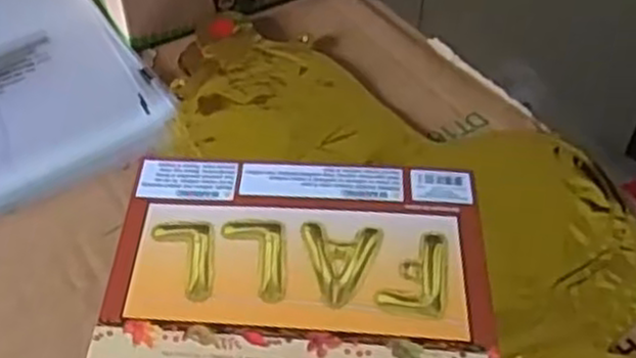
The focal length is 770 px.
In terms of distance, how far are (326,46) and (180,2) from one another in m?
0.107

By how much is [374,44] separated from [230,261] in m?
0.208

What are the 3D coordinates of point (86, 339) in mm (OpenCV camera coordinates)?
(-116, 80, 382)

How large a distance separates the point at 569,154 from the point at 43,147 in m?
0.319

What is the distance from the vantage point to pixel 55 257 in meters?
0.417

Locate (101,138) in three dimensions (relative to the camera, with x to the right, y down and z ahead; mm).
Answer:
(-137, -25, 475)

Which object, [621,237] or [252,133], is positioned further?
[252,133]

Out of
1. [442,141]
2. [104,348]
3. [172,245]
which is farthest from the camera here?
[442,141]

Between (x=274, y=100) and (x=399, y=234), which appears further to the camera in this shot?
(x=274, y=100)

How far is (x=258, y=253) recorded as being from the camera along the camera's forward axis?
41.4cm

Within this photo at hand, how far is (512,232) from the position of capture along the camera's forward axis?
0.430m

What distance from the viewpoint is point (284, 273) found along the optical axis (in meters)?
0.406

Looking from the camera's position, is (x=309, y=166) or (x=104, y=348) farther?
(x=309, y=166)

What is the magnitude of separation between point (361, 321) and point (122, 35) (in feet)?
0.890

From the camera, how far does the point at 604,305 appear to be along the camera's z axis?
405 millimetres

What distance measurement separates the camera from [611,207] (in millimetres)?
447

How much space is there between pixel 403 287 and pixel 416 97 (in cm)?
15.0

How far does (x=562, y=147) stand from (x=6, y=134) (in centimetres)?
34.4

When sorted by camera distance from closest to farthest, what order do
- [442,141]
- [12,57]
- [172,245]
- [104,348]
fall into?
[104,348]
[172,245]
[442,141]
[12,57]

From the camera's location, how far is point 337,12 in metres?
0.567

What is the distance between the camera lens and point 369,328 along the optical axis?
386 millimetres

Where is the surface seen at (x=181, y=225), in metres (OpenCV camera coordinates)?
(-0.076, 0.026, 0.427)

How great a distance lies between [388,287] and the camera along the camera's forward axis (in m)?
0.402
